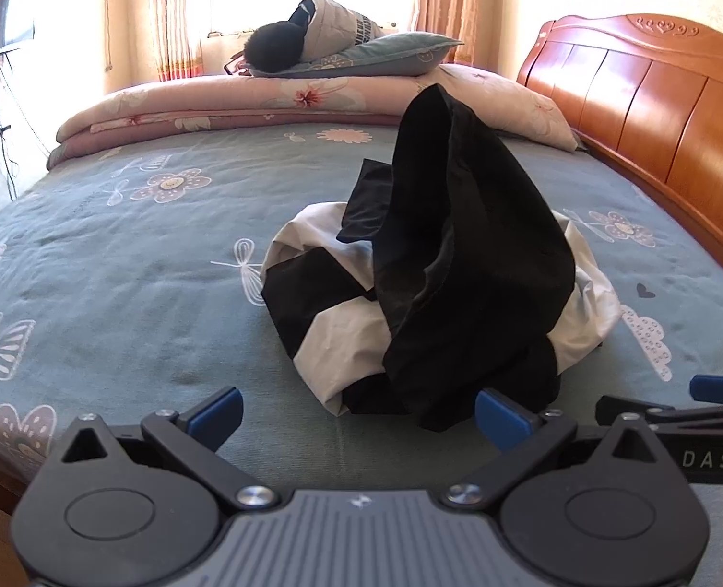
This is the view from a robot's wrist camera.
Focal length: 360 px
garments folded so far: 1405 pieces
1. How far is the folded pink floral quilt at 249,102 from me, looking through this camera?
The folded pink floral quilt at 249,102 has a depth from the camera of 94.5 centimetres.
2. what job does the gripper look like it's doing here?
handling or folding clothing on a bed
3. Tell me how far into the scene the grey pillow at 374,54 sits, measured from the camera.
The distance from the camera to the grey pillow at 374,54 is 94.1 centimetres.
4. How far from the camera would you say the point at 217,375 is?
The point at 217,375 is at a depth of 30.9 centimetres.
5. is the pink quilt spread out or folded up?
folded up
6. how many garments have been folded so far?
1405 pieces
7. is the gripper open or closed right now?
it's open
8. Does the camera see the blue-grey flowered bed sheet at 124,270 at a greater distance than the spot at 326,26? Reply YES or NO.
NO.
